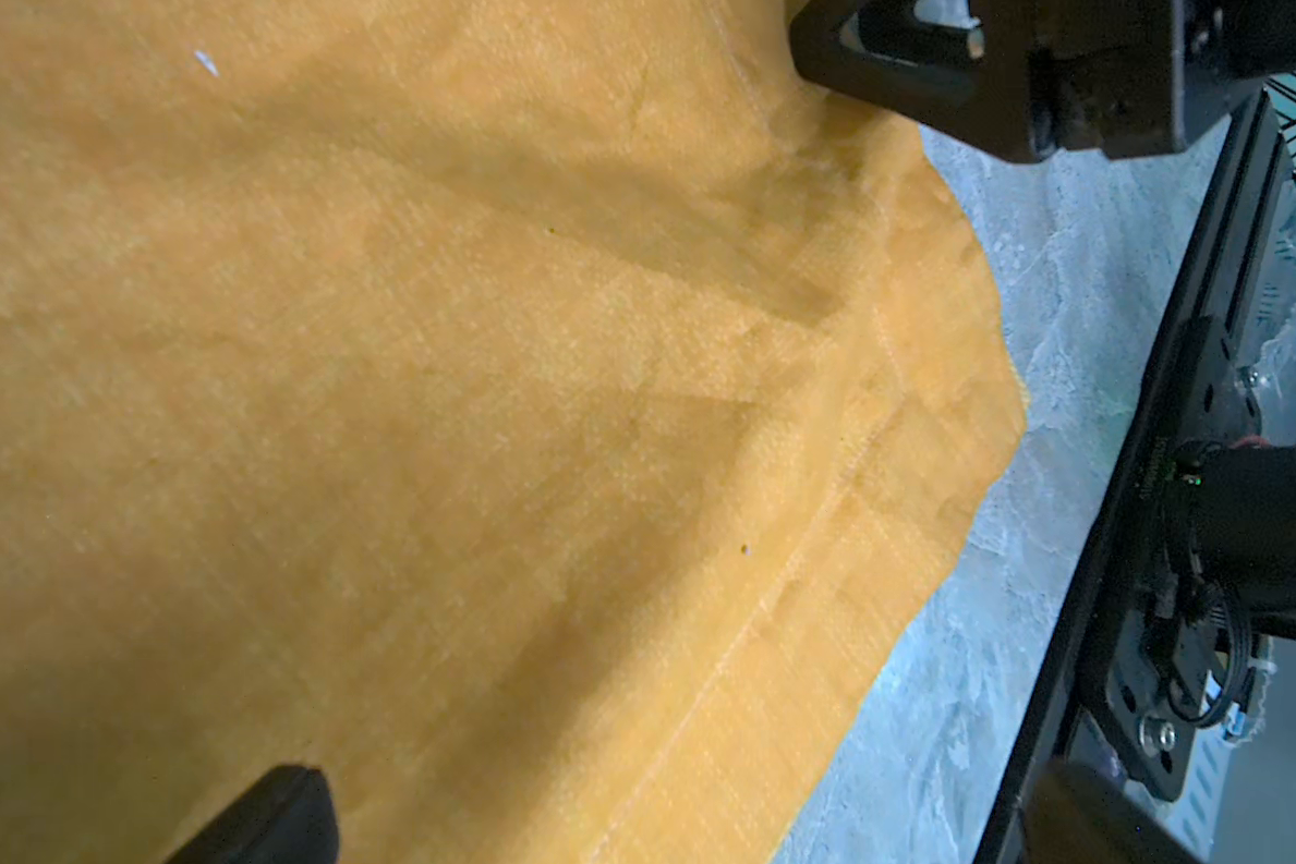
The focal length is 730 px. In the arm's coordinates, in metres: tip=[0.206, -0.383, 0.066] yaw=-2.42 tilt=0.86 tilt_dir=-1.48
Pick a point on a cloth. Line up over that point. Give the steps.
Cloth: at (316, 348)
Where the gripper would land: (516, 707)
Error right in the picture ≈ -0.040 m
Error up in the picture ≈ 0.061 m
Picture right, in the arm's axes = (cos(yaw), sin(yaw)) = (cos(-2.42), sin(-2.42)) = (-0.751, -0.661)
Picture up, in the arm's axes = (-sin(yaw), cos(yaw)) = (0.661, -0.751)
Move = error right · picture right + error up · picture up = -0.040 · (-0.751, -0.661) + 0.061 · (0.661, -0.751) = (0.070, -0.019) m
Target = tip + move = (0.206, -0.383) + (0.070, -0.019) = (0.276, -0.402) m
Length of the move = √(0.070² + (-0.019)²) = 0.073 m
Lined up already (within 0.02 m)? 0.073 ≥ 0.02, so no
